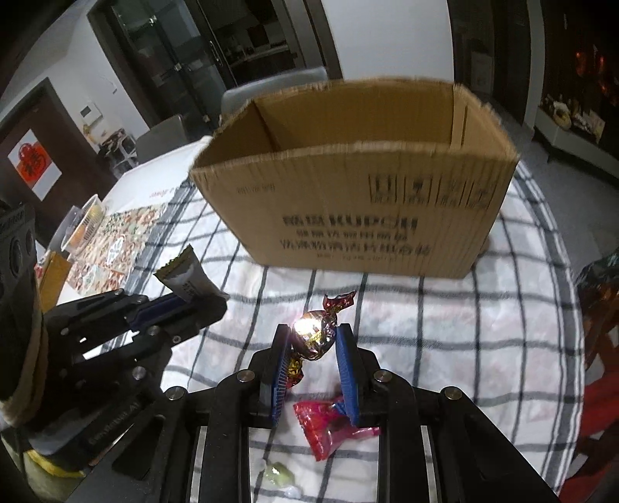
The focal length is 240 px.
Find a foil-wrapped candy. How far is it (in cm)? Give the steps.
Position in the image: (314, 331)
Opposite edges: (299, 318), (330, 347)
Size in the image = sqrt((330 - 299)**2 + (347 - 318)**2) = 42 px
True size ~ 2.2 cm
Distance from the camera = focal length * true size / size in the image = 240 * 2.2 / 42 = 12.6 cm
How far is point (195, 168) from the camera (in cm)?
16.3
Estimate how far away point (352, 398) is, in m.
0.073
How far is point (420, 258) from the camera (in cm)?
19.4
